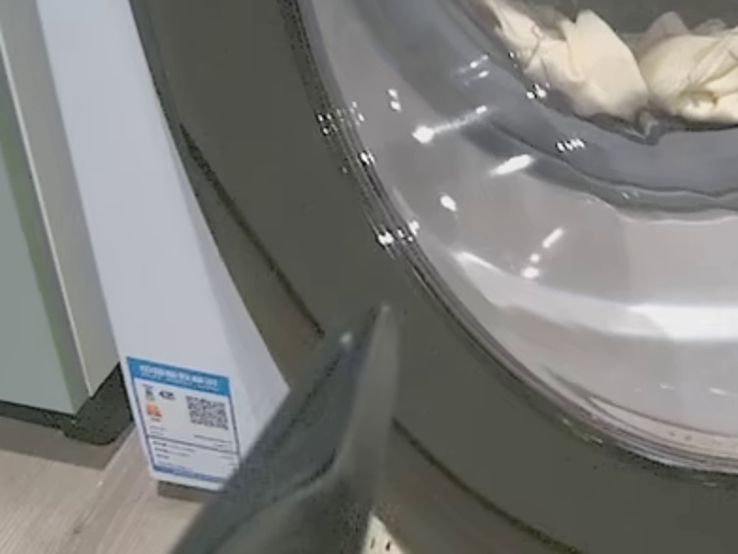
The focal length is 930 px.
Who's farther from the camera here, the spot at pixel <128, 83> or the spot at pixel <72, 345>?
The spot at pixel <72, 345> is the more distant one.
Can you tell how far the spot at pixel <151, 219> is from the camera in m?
Looks like 0.531 m.
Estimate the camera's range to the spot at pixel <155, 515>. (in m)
Its depth is about 0.724 m.
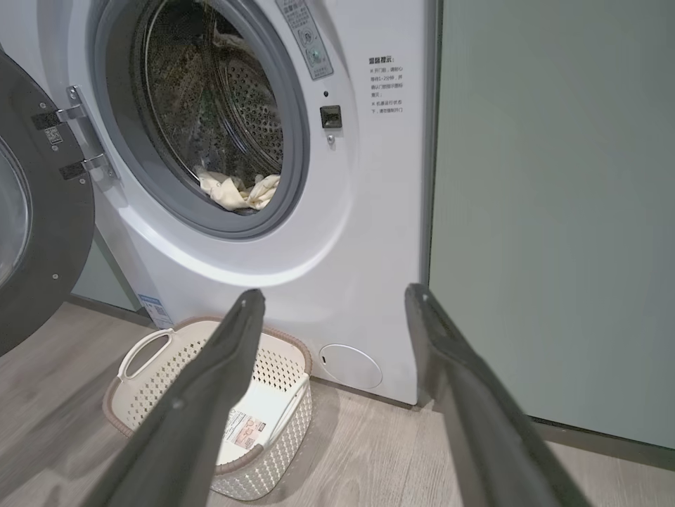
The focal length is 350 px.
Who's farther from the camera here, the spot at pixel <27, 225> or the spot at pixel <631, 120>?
The spot at pixel <27, 225> is the more distant one.
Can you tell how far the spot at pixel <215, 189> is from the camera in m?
Looks like 0.551 m.
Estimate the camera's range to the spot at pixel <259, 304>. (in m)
Its depth is about 0.094 m.
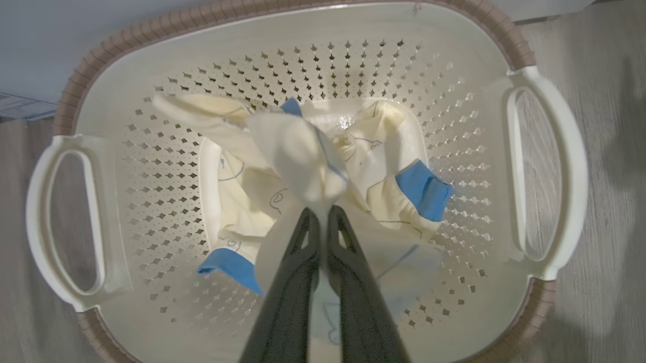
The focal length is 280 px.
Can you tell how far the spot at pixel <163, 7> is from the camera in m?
Looks like 0.159 m.
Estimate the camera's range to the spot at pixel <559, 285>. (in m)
Its depth is about 0.306 m.
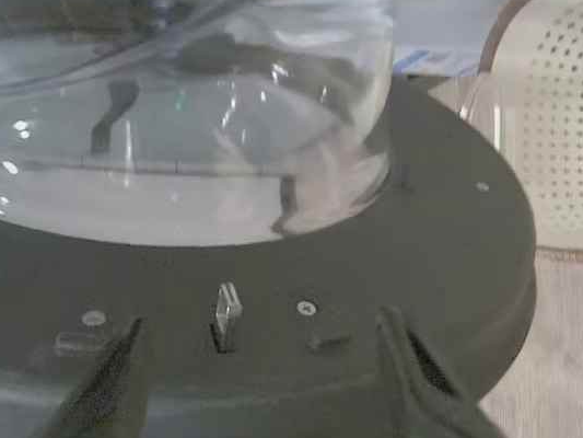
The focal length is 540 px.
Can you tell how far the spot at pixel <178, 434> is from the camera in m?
Looks like 0.135 m.
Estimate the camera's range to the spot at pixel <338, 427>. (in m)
Its depth is about 0.146 m.
